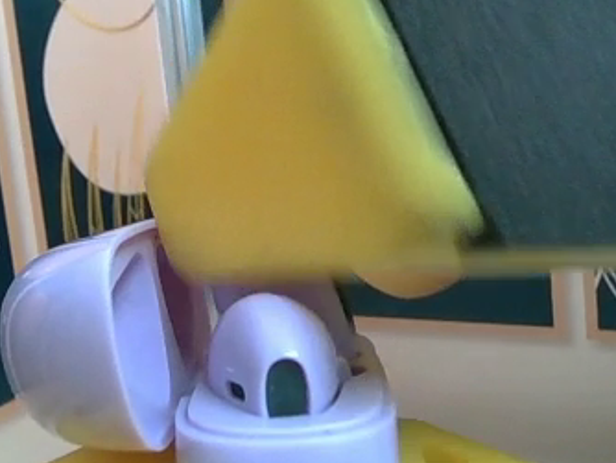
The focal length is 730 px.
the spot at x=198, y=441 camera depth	6 cm
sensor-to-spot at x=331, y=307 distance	7 cm
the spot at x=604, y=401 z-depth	73 cm
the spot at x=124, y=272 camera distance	8 cm
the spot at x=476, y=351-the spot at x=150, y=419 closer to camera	the spot at x=150, y=419
